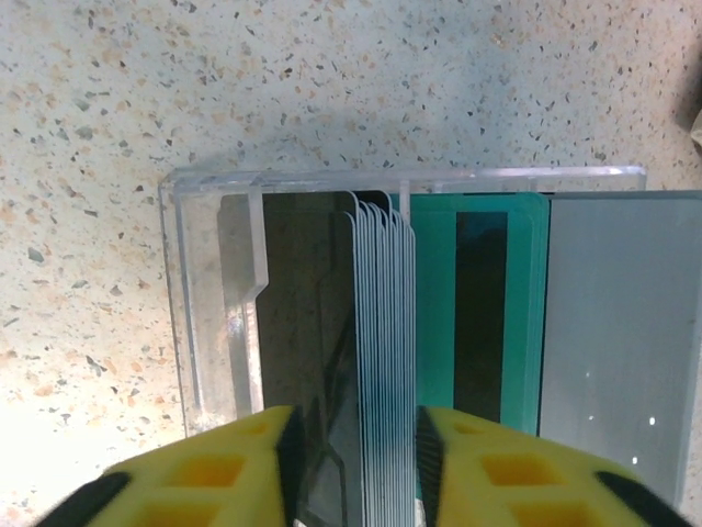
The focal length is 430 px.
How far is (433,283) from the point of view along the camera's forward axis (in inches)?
3.80

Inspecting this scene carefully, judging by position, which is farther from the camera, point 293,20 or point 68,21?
point 293,20

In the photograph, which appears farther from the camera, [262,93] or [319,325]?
[262,93]

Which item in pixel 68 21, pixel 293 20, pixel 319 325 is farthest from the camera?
pixel 293 20

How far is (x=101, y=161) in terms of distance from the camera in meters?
0.116

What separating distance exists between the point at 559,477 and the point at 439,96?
5.21 inches

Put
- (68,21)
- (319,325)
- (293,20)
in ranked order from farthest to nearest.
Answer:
(293,20) > (68,21) > (319,325)

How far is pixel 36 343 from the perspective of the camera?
0.382ft

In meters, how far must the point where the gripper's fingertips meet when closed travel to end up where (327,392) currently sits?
0.013

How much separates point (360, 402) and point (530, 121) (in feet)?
0.473

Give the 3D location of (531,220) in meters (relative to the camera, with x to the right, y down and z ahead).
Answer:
(0.039, -0.010, 0.094)

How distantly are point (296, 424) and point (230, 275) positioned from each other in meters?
0.063

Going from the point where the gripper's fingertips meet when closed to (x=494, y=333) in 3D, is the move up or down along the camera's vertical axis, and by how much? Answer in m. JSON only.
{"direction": "up", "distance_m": 0.020}

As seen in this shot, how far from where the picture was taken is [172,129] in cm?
12.2

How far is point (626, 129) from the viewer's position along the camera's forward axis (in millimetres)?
199

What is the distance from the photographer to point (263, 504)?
60 mm

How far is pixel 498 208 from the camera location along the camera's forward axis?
95 millimetres

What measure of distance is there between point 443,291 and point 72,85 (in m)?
0.108

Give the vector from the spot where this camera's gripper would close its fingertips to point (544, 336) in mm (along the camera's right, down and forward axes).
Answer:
(42, -19, 3)

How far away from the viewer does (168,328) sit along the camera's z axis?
5.11 inches

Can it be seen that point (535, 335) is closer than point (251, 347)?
Yes

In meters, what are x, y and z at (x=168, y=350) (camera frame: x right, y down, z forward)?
(-0.056, 0.025, 0.131)

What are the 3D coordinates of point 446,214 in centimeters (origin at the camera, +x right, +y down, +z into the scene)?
(2.1, -1.2, 9.7)

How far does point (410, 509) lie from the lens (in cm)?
9.8

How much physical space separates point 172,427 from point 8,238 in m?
0.071

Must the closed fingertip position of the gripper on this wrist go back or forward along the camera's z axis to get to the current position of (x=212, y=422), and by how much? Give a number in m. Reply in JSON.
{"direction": "forward", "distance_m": 0.047}

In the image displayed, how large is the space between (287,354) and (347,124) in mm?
84
